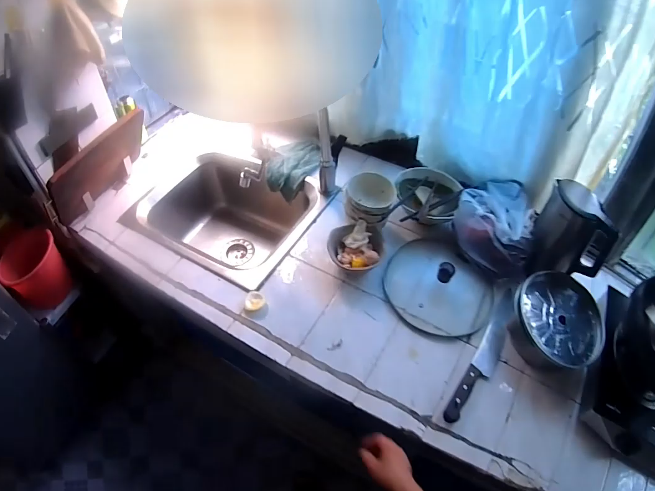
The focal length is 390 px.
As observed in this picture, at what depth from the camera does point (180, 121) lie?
129.2 cm

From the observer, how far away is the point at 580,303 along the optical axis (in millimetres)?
754

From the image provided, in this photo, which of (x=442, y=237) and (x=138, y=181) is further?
(x=138, y=181)

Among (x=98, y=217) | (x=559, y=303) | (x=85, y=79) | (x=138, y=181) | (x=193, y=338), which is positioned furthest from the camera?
(x=193, y=338)

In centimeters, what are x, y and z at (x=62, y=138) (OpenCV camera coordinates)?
(-71.6, -33.2, 85.2)

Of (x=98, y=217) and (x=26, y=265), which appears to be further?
(x=98, y=217)

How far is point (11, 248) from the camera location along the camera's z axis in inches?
35.16

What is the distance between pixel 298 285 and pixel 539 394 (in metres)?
0.593

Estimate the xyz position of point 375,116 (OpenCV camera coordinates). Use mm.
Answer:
(139, -362, 1024)

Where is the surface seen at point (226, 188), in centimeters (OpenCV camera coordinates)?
(-33.7, -19.8, 125.8)

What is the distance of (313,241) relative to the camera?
0.929 m

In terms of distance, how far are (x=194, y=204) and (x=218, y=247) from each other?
0.160m

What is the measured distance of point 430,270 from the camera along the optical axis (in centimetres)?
87.1

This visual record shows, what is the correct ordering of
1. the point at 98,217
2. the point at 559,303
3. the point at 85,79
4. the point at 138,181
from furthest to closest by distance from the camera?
1. the point at 138,181
2. the point at 98,217
3. the point at 85,79
4. the point at 559,303

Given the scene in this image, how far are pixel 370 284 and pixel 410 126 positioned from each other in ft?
1.632

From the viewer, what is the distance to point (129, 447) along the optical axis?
1.182m

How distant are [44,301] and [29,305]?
5.2 cm

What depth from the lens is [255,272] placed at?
0.873 meters

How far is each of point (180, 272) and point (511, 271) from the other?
2.633ft

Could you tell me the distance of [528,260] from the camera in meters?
0.809

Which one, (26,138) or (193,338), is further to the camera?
(193,338)

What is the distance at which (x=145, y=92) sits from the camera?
123.9 centimetres

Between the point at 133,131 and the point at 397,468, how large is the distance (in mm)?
1070
